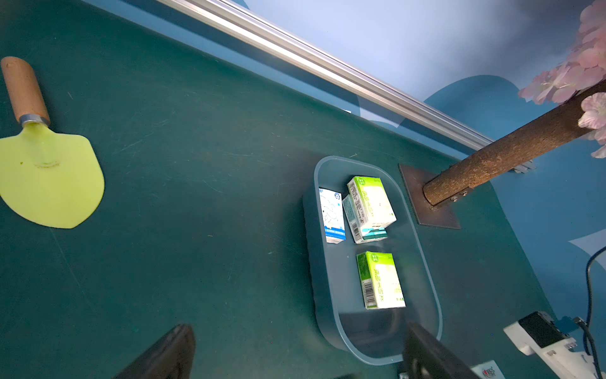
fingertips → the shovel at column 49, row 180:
27 centimeters
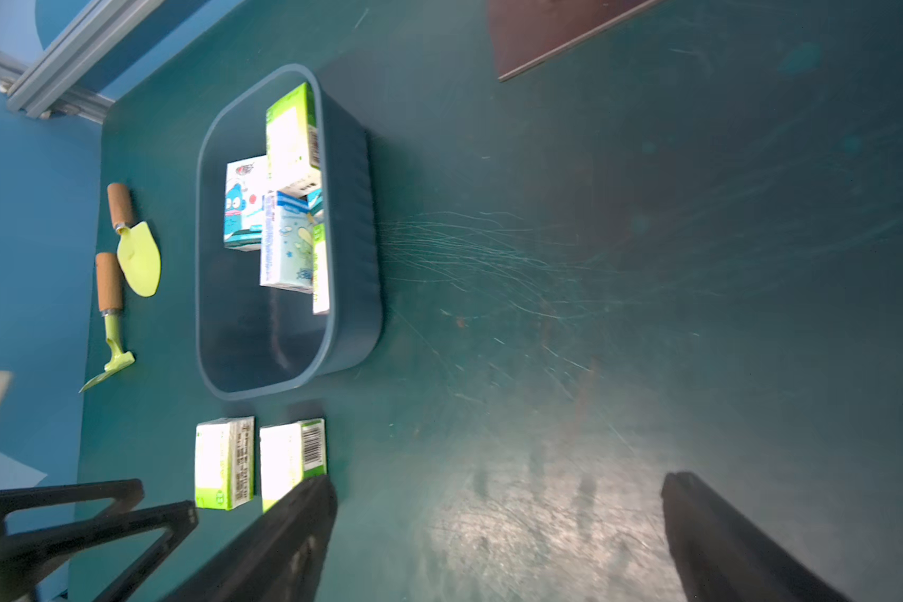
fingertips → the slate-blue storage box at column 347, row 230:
23 centimeters
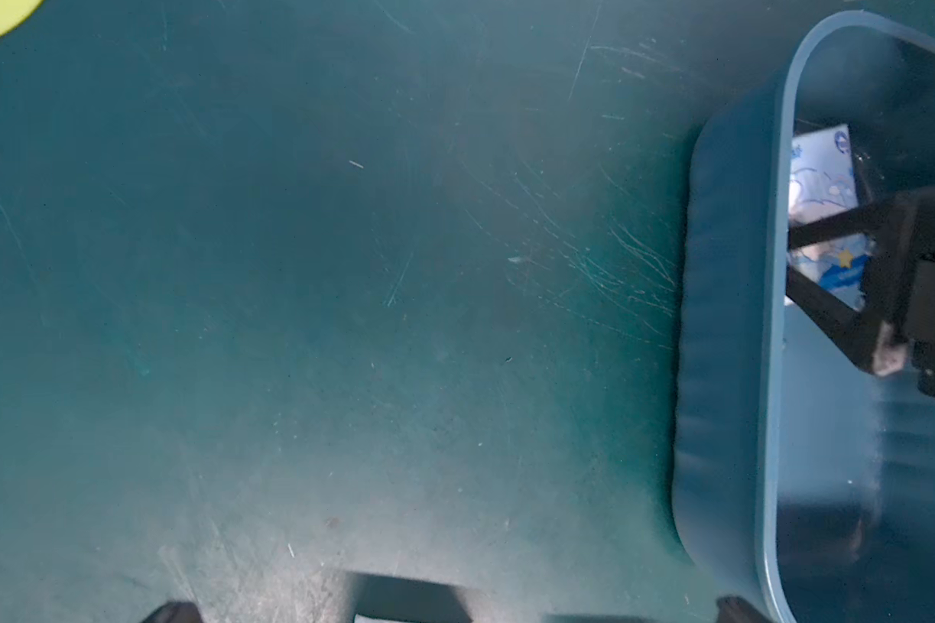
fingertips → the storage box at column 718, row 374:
16 centimeters
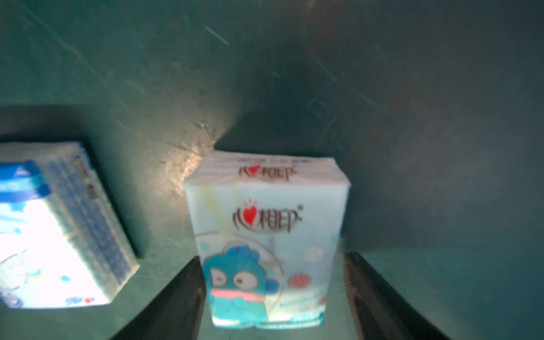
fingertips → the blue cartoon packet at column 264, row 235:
4 centimeters
